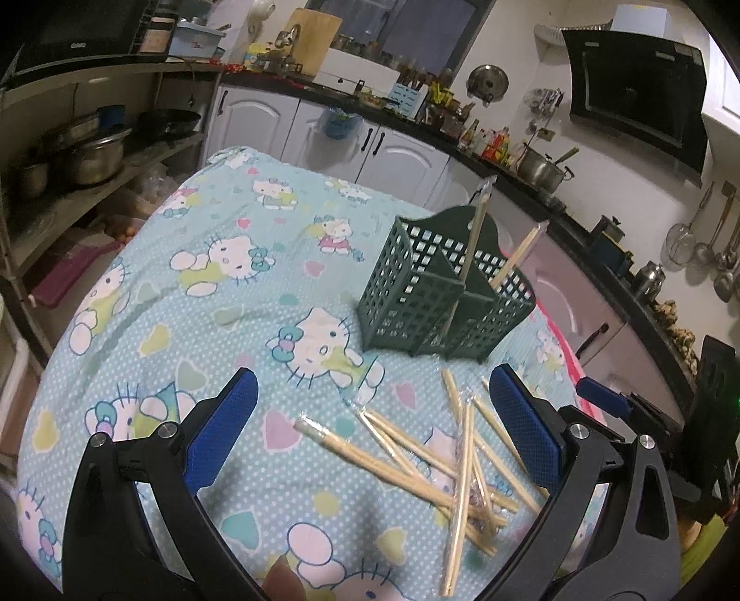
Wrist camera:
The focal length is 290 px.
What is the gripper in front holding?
Nothing

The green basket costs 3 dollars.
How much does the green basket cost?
3 dollars

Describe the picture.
In a kitchen, an open gripper faces a table with a light-blue cartoon-cat cloth, a dark green lattice basket and several wrapped pairs of chopsticks.

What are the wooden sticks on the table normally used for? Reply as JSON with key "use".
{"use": "picking up and eating food"}

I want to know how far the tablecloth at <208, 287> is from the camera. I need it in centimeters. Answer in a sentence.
I'd say 26.5 cm.

